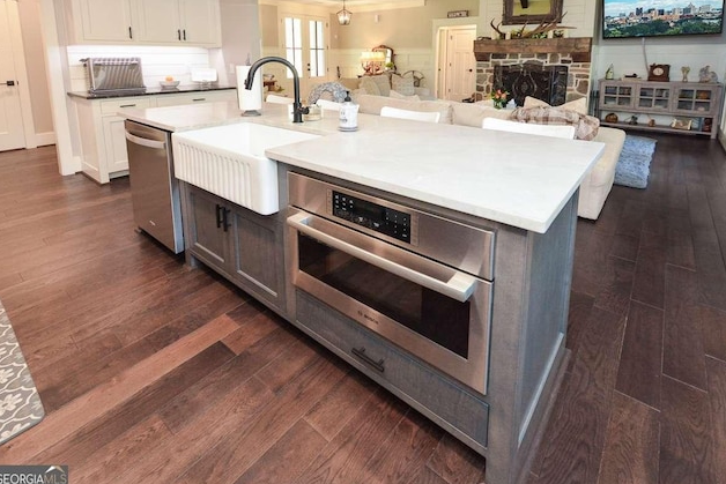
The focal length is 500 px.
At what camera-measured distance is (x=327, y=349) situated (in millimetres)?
2116

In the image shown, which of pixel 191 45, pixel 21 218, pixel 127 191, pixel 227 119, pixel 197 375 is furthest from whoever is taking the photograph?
pixel 191 45

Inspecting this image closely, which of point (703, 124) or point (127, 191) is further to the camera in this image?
point (703, 124)

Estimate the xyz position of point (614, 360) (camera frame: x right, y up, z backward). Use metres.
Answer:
(1.06, -0.50, -2.09)

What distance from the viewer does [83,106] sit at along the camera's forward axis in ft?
16.3

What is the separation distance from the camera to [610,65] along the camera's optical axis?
8.46 m

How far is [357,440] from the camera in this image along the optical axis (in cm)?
167

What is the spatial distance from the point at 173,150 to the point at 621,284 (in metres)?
2.55

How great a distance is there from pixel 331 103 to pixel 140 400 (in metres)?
2.17

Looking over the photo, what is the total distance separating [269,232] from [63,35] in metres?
4.23

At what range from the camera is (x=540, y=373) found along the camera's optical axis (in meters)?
1.71

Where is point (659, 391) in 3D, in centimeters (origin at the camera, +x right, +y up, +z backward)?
(114, -57, -190)

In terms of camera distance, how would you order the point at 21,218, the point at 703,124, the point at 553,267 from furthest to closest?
the point at 703,124 > the point at 21,218 > the point at 553,267

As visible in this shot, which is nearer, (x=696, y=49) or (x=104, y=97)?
(x=104, y=97)

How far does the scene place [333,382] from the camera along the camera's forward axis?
1956 mm

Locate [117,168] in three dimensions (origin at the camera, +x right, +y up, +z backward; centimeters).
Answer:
(-249, 75, -503)

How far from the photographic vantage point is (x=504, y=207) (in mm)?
1223

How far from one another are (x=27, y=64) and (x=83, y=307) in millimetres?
5748

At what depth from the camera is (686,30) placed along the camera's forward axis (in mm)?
7558

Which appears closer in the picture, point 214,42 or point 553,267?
point 553,267

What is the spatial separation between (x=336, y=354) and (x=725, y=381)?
1536 millimetres

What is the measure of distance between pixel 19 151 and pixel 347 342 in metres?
6.61

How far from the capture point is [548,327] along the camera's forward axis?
173 centimetres
